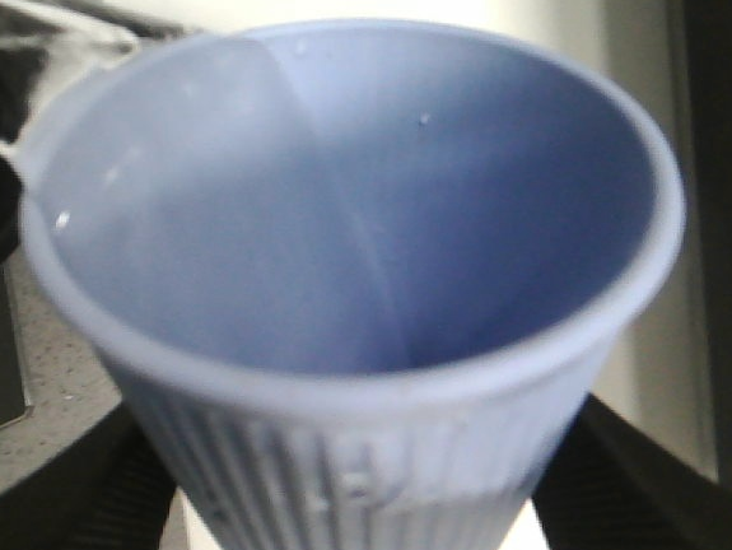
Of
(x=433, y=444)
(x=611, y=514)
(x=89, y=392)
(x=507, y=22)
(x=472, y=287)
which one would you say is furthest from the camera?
(x=89, y=392)

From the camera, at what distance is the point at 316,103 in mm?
110

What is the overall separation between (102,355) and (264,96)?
59mm

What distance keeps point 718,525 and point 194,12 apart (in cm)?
37.4

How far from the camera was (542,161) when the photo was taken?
100 millimetres

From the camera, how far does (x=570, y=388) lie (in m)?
0.07

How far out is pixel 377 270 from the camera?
133mm

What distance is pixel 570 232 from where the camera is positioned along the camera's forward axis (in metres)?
0.10

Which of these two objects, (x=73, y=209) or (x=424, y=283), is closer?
(x=73, y=209)

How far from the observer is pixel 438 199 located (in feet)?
0.39

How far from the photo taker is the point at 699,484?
0.257ft

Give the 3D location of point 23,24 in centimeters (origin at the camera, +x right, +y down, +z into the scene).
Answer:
(-8.5, -6.2, 15.4)

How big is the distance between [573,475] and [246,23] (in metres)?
0.33

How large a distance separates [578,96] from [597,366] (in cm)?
4.2

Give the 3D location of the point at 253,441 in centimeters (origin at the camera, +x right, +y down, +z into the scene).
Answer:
(-1.1, 1.6, 6.1)

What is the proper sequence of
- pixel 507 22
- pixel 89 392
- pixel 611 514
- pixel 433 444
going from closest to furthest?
pixel 433 444, pixel 611 514, pixel 507 22, pixel 89 392

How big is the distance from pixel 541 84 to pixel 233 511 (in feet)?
0.24

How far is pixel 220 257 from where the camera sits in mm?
111

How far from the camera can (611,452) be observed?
0.09 meters

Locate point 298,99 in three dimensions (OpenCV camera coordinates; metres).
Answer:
(-0.012, -0.031, 0.109)

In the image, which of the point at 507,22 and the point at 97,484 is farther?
the point at 507,22

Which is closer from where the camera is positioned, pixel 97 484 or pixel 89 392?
pixel 97 484

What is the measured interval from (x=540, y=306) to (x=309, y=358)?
0.178 feet
